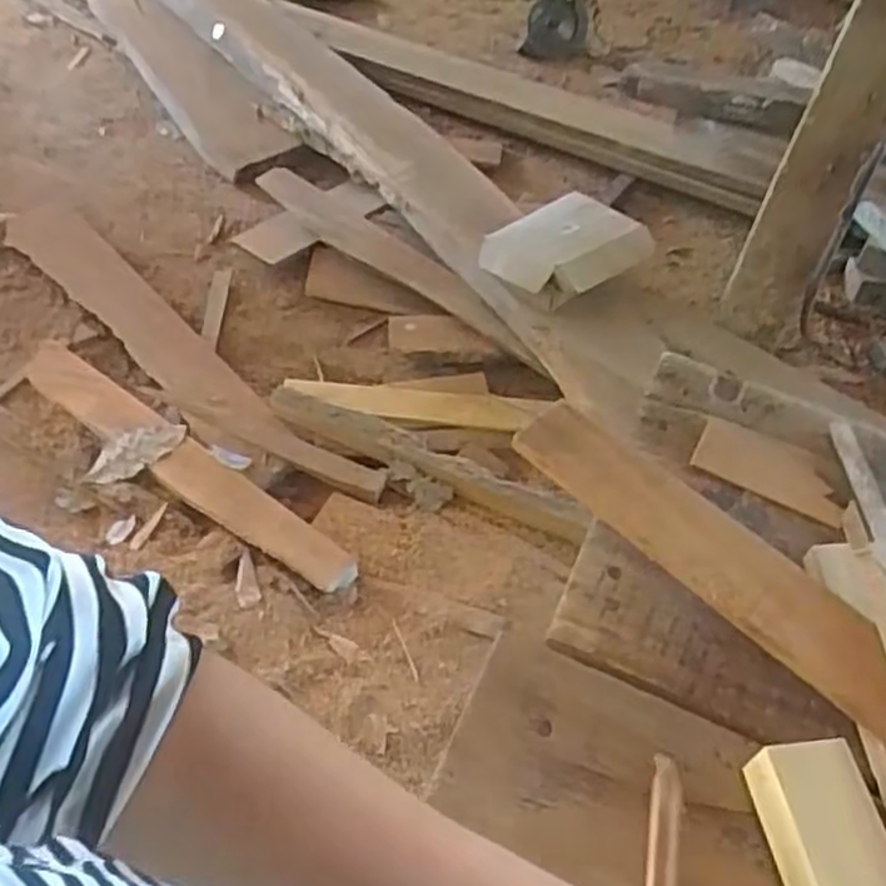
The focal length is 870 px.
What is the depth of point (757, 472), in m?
0.61
